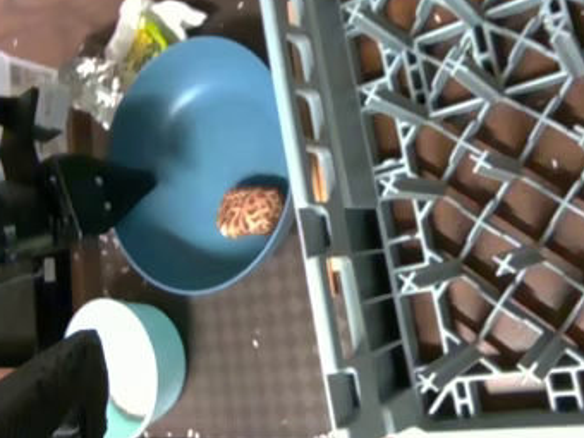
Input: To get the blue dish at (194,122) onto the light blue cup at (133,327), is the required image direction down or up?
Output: Down.
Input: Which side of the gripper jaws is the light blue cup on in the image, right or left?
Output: Left.
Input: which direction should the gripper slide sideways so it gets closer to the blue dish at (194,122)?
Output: Left.
